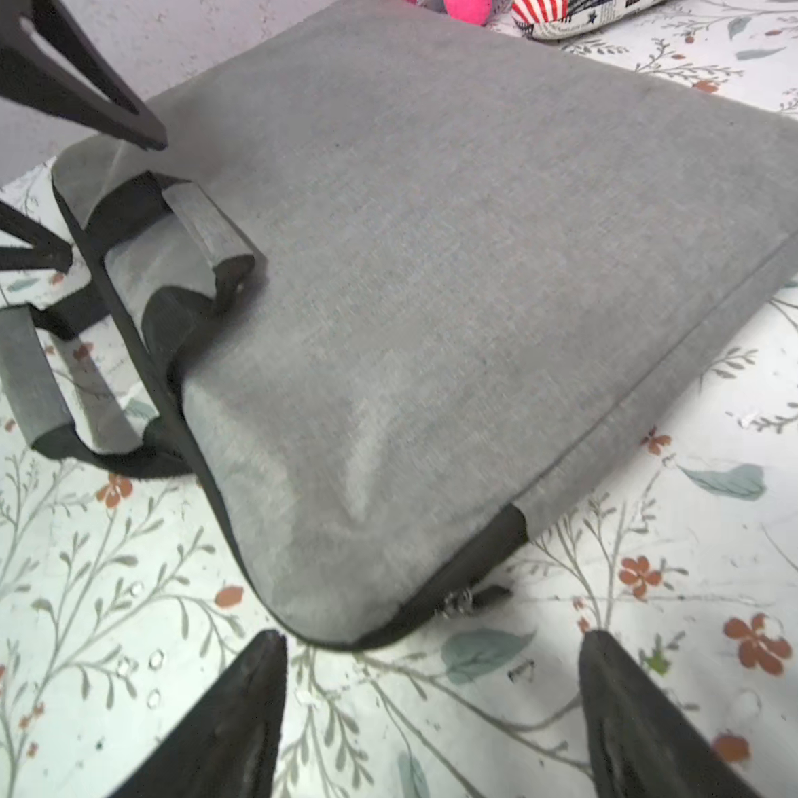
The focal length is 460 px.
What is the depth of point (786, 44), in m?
0.30
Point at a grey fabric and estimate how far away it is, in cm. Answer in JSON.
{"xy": [522, 222], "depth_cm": 19.7}
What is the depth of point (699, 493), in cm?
16.5
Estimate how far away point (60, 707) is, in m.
0.17
